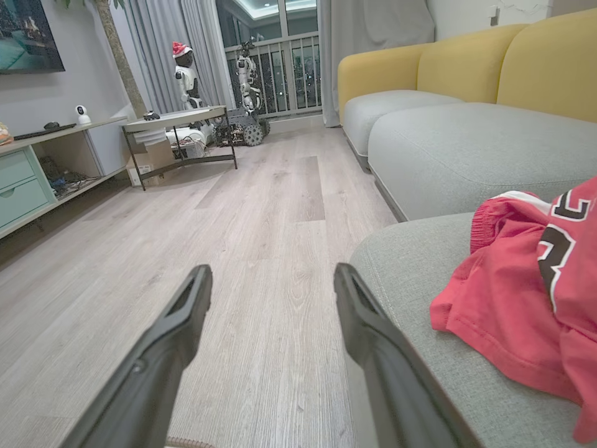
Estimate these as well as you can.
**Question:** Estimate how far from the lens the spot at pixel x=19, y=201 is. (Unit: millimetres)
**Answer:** 1398

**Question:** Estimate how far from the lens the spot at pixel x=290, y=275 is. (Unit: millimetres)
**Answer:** 1039

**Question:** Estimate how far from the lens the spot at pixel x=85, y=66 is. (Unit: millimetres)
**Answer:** 2342

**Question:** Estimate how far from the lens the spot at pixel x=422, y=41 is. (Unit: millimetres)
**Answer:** 3075

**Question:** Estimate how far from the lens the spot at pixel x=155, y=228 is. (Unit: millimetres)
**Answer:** 1540

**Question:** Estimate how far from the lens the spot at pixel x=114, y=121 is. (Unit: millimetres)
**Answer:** 2182

